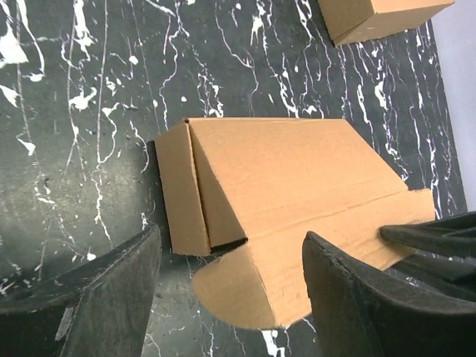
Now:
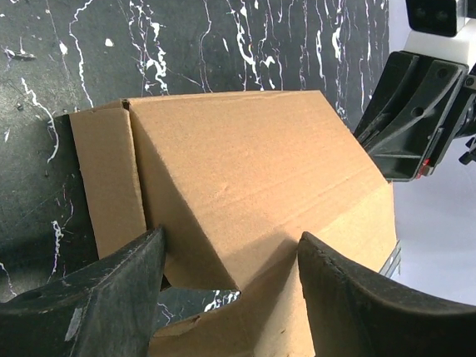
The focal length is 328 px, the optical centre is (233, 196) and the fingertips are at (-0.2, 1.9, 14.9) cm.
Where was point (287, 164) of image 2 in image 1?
[302, 166]
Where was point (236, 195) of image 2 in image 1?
[255, 181]
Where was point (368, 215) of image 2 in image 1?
[377, 212]
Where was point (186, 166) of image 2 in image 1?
[221, 159]
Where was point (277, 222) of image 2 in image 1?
[285, 202]
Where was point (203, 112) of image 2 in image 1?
[238, 129]
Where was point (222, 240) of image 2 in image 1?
[240, 205]
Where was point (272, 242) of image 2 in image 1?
[279, 214]
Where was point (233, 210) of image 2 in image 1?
[251, 189]
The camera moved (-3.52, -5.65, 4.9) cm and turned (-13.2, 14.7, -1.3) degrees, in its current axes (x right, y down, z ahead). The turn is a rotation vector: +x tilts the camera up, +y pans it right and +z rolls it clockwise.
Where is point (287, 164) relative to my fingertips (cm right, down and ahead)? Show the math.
In image 1: (302, 166)
Lens distortion: small
Without the rotation = (302, 166) rotated by (13.2, -14.7, 1.3) degrees = (219, 89)
Disparity in y = 89 - 164 = -75 px
Pixels from centre = 89 - 196 = -107 px
Depth = (focal length · move down - pixels from centre · move ahead) / disparity = (328 · (-5.65) - (-107) · 4.9) / (-75) = (-1853.2 - (-524.3)) / (-75) = -1328.9 / (-75) = 17.7 cm
Right of the camera = (x - centre x) · depth / focal length = (287 - 233) · 17.7 / 328 = 2.9 cm
Down from the camera = (y - centre y) · depth / focal length = (164 - 196) · 17.7 / 328 = -1.7 cm
From the fingertips = (right, down, depth) - fingertips = (2.9, -1.7, 17.7) - (-0.2, 1.9, 14.9) = (3.1, -3.6, 2.8) cm
Between the fingers? no
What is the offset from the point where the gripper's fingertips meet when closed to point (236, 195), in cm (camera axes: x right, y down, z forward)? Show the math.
In image 1: (255, 181)
Lens distortion: small
Without the rotation = (255, 181) rotated by (13.2, -14.7, 1.3) degrees = (170, 101)
Disparity in y = 101 - 195 = -94 px
Pixels from centre = 101 - 196 = -95 px
Depth = (focal length · move down - pixels from centre · move ahead) / disparity = (328 · (-5.65) - (-95) · 4.9) / (-94) = (-1853.2 - (-465.5)) / (-94) = -1387.7 / (-94) = 14.8 cm
Right of the camera = (x - centre x) · depth / focal length = (236 - 233) · 14.8 / 328 = 0.1 cm
Down from the camera = (y - centre y) · depth / focal length = (195 - 196) · 14.8 / 328 = 0.0 cm
From the fingertips = (right, down, depth) - fingertips = (0.1, 0.0, 14.8) - (-0.2, 1.9, 14.9) = (0.3, -1.9, -0.1) cm
Between the fingers? maybe
